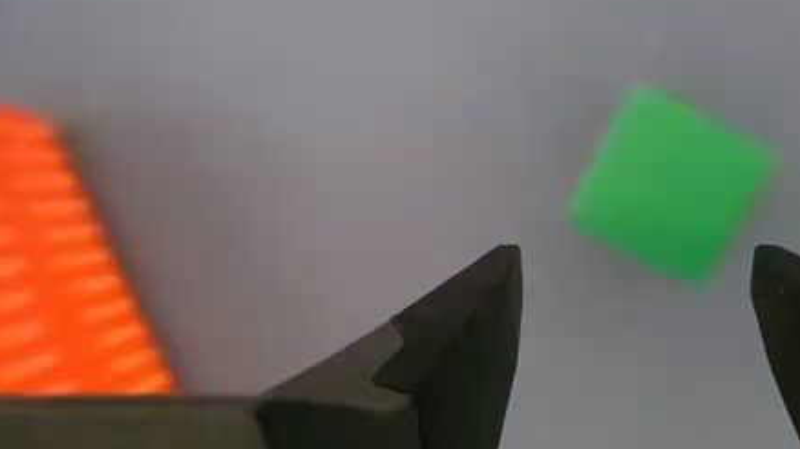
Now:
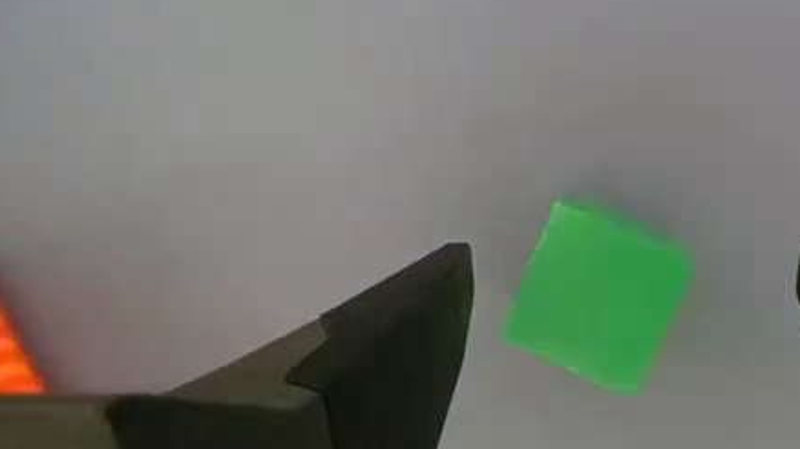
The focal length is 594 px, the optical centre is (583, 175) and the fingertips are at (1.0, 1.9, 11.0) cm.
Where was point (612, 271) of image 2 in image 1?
[682, 163]
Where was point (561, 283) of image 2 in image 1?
[631, 172]
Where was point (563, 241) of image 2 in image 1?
[635, 131]
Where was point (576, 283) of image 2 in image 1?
[645, 173]
